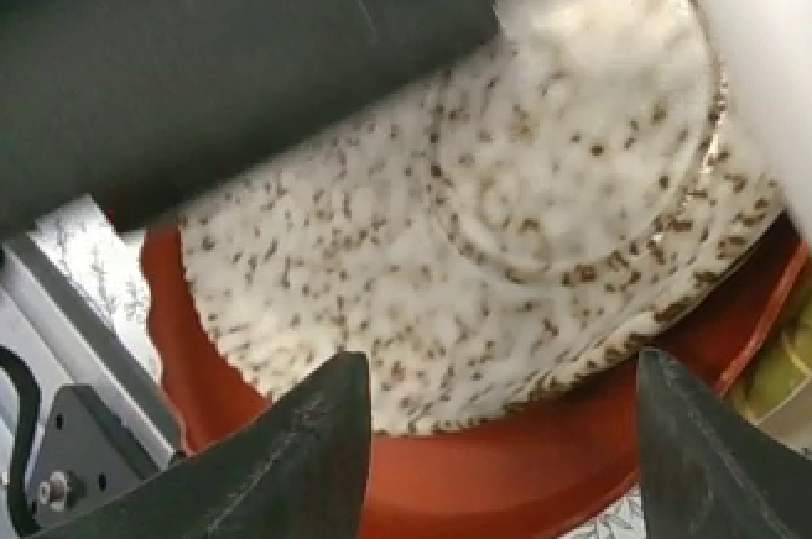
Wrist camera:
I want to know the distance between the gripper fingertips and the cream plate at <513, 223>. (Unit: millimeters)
43 mm away.
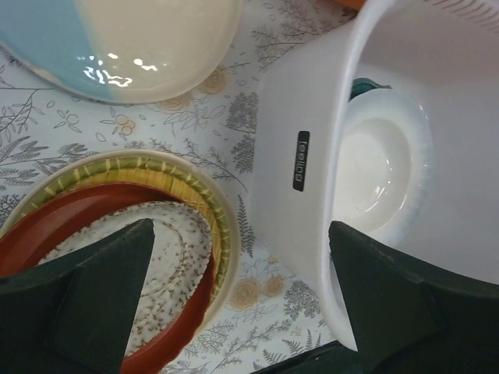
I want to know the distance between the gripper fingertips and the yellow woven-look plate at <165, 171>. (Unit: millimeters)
124 mm away.
